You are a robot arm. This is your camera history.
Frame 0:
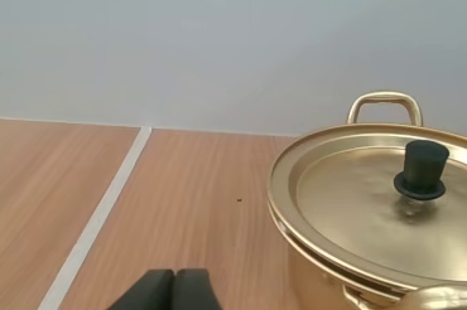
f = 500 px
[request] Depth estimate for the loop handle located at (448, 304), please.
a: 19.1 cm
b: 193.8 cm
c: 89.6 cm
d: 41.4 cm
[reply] a: 19.1 cm
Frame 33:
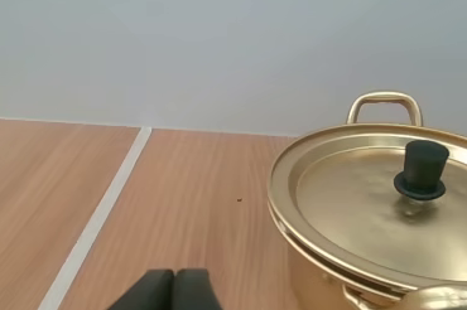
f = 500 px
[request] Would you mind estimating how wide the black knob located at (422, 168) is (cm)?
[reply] 2.0 cm
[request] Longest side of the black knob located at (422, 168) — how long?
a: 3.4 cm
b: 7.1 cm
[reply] a: 3.4 cm
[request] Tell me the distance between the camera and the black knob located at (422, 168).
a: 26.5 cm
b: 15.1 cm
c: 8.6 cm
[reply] a: 26.5 cm
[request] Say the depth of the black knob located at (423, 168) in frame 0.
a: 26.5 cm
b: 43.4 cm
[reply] a: 26.5 cm
